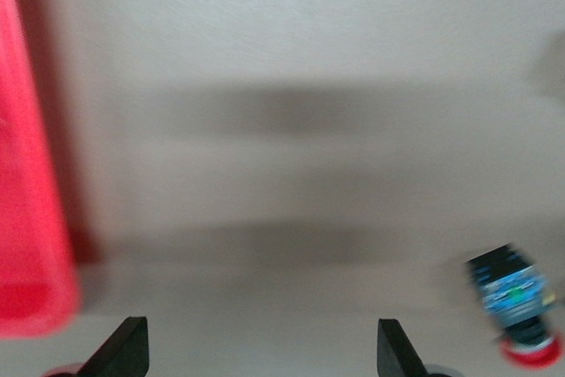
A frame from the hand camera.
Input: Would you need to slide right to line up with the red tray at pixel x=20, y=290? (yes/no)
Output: no
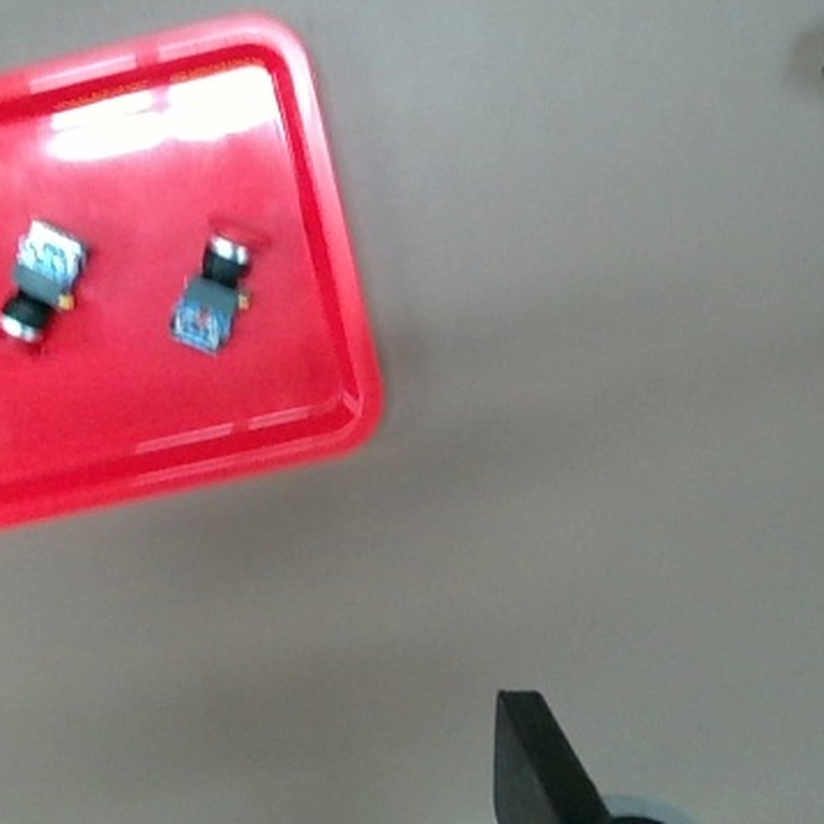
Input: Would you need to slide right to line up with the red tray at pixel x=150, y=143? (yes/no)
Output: no
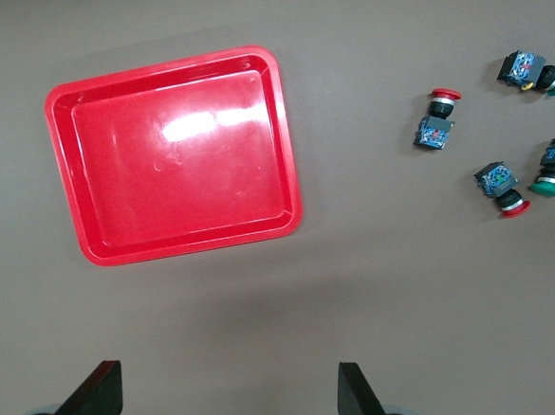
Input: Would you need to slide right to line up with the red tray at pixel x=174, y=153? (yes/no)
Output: no
